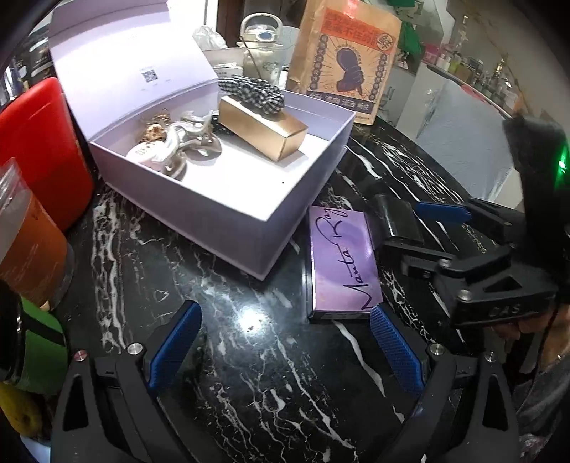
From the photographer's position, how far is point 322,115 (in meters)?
0.25

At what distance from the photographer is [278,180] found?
20.9 cm

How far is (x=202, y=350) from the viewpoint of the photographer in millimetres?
116

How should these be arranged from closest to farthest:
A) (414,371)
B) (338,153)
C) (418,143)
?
(414,371)
(338,153)
(418,143)

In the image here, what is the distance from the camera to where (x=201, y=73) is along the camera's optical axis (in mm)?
240

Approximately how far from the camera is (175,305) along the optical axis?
5.10 inches

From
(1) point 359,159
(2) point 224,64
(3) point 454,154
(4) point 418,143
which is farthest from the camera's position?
(4) point 418,143

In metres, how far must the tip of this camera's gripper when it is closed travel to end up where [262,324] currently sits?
0.02

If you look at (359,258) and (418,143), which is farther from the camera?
(418,143)

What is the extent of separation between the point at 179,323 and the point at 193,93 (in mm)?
301

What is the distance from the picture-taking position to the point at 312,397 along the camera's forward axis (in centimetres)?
10.6

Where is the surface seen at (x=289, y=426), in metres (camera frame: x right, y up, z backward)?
(0.003, -0.108, -0.094)

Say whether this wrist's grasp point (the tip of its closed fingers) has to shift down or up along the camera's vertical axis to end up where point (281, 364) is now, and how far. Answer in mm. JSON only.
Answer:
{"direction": "down", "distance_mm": 40}

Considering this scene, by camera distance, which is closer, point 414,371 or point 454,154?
point 414,371

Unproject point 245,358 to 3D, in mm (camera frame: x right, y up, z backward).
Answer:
(-23, -71, -117)

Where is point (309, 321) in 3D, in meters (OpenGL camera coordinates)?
(0.016, -0.052, -0.136)

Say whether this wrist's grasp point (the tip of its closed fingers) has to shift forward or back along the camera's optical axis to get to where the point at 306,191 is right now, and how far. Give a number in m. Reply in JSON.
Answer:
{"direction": "forward", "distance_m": 0.026}

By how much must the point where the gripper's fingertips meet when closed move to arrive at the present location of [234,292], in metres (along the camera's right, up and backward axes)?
(-0.033, 0.000, -0.011)

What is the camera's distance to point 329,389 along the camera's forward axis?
11.0 centimetres

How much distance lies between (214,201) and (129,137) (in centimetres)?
19.1

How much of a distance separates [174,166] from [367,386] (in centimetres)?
24.2

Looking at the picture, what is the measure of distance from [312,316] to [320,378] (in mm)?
41

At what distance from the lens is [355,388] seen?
11.1 cm

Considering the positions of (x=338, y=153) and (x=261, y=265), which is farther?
(x=338, y=153)

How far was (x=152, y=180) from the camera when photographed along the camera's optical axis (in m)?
0.13

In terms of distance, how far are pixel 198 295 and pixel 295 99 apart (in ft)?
0.86

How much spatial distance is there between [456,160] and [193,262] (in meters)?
0.92
